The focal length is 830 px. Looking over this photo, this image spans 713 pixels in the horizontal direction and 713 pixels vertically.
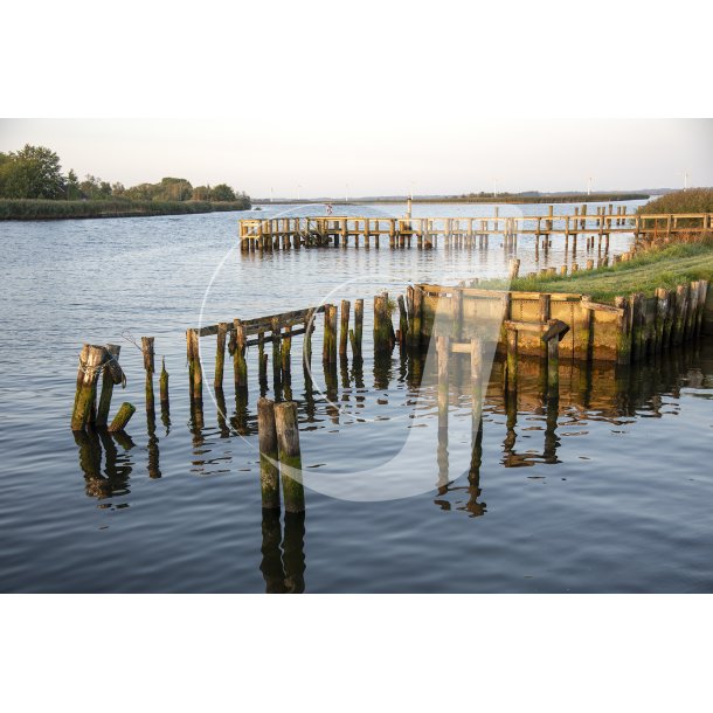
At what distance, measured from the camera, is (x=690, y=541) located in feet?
40.6

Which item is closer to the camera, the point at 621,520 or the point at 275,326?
the point at 621,520

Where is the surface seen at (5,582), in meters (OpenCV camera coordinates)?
(-4.78, 3.08, 11.35)

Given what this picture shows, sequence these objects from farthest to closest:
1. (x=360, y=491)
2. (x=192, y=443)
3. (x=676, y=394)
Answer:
(x=676, y=394) → (x=192, y=443) → (x=360, y=491)

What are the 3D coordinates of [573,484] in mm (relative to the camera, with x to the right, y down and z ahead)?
(3875, 2287, 14914)

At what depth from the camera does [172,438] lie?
58.7 feet

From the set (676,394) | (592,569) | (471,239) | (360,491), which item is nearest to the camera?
(592,569)

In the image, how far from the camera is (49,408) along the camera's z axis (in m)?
20.4

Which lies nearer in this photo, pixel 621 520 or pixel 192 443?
pixel 621 520

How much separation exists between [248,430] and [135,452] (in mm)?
2620

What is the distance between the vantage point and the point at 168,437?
18.0 metres

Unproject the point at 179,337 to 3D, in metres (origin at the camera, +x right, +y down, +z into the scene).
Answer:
(-6.52, -0.71, 30.72)

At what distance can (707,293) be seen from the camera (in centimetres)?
2906

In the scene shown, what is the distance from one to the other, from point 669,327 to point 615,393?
5.69 metres

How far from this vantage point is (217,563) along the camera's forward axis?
11.8 metres

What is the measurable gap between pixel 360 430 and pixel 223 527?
6.06 m

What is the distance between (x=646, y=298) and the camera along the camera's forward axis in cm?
2448

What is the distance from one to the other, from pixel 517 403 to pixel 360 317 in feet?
21.0

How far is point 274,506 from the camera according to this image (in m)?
13.3

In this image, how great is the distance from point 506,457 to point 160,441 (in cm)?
724

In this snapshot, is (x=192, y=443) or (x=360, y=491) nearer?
(x=360, y=491)

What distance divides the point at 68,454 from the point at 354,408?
6961 millimetres

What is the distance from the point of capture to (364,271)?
5719 centimetres
